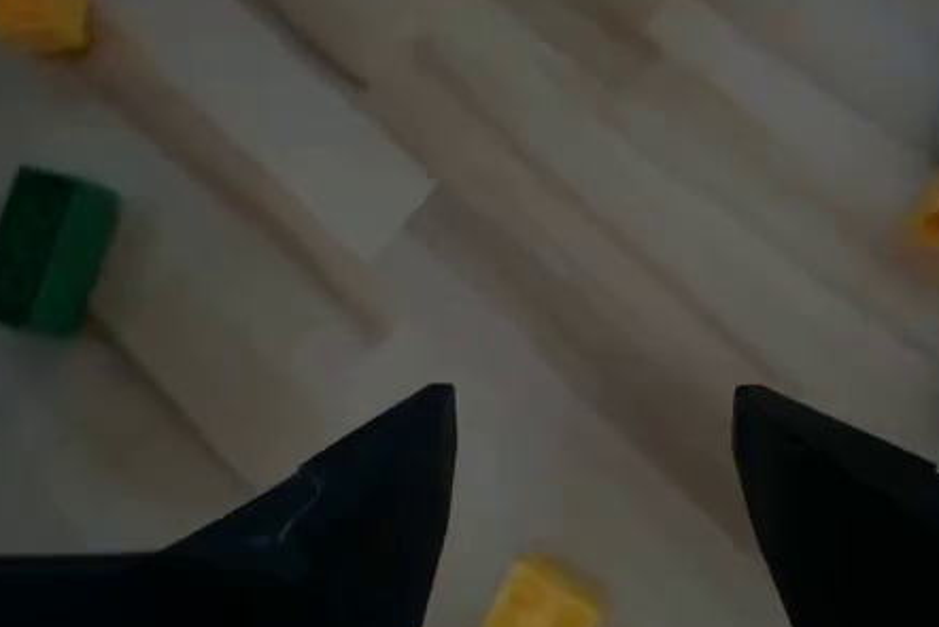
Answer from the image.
[request] is the yellow block near (35, 13) on the gripper's right side
[reply] No.
[request] Check whether the green brick near (58, 217) lies right of the TCP.
[reply] No.
[request] vertical offset, wrist-cam image, gripper line to the yellow block near (35, 13)
[reply] Up: 2.6 inches.
